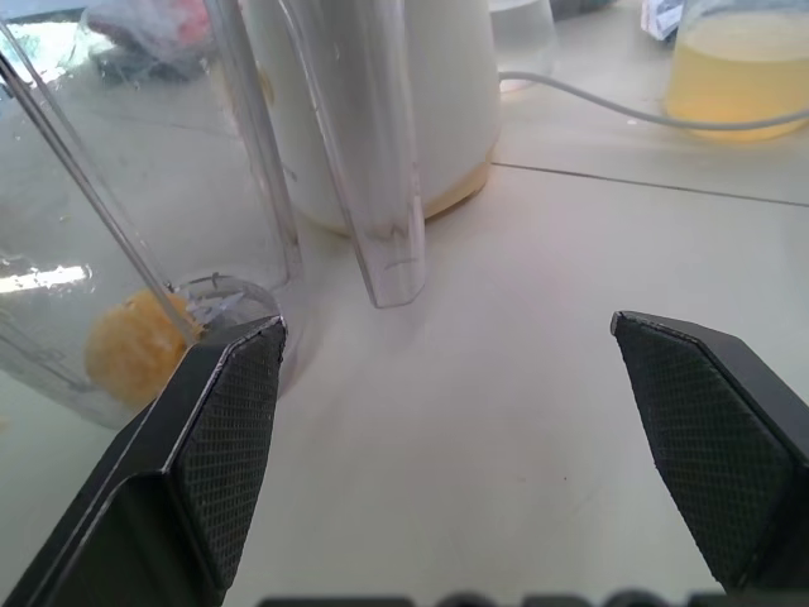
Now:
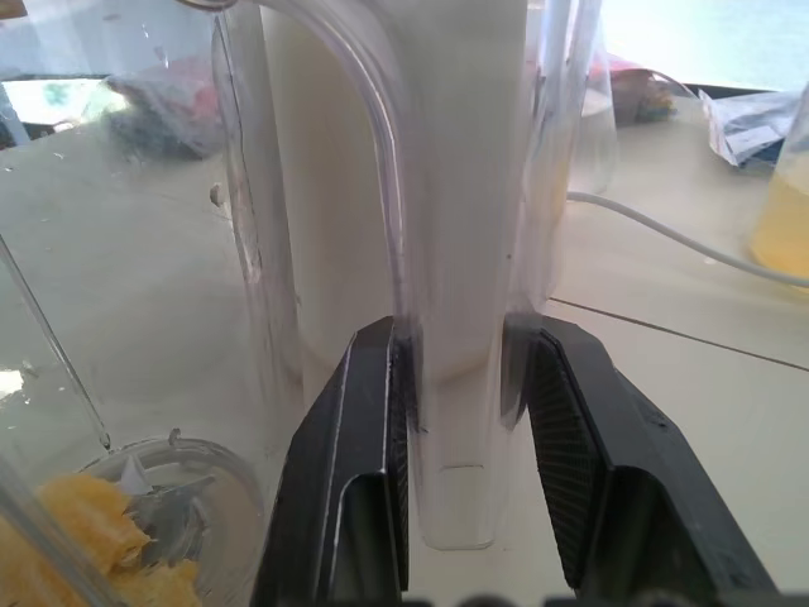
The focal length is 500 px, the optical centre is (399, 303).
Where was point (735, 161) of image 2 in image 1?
[661, 36]
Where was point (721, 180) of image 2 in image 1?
[651, 55]
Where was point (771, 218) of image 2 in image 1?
[677, 76]
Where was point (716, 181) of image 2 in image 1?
[646, 56]
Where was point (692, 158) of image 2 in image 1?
[628, 39]
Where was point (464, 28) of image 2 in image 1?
out of view
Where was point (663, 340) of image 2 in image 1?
[588, 184]
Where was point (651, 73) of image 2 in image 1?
out of view
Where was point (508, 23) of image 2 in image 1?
out of view
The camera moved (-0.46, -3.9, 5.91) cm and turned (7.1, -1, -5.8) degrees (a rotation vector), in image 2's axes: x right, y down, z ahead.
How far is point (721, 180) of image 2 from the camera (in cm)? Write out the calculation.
Match in image 1: (651, 55)
Lens distortion: small
Without the rotation = (651, 55) rotated by (-7.1, 1, 5.8) degrees = (669, 152)
Parallax in x = 669 - 721 = -52 px
Pixels from centre = 669 - 399 = 270 px
Depth = (focal length × move right - pixels from centre × move ahead) / parallax = (500 × (-0.46) - 270 × 5.91) / (-52) = (-230 - 1595.7) / (-52) = -1825.7 / (-52) = 35.1 cm
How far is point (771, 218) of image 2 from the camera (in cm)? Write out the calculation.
Match in image 1: (677, 76)
Lens distortion: small
Without the rotation = (677, 76) rotated by (-7.1, 1, 5.8) degrees = (694, 173)
Parallax in x = 694 - 771 = -77 px
Pixels from centre = 694 - 399 = 295 px
Depth = (focal length × move right - pixels from centre × move ahead) / parallax = (500 × (-0.46) - 295 × 5.91) / (-77) = (-230 - 1743.45) / (-77) = -1973.45 / (-77) = 25.6 cm
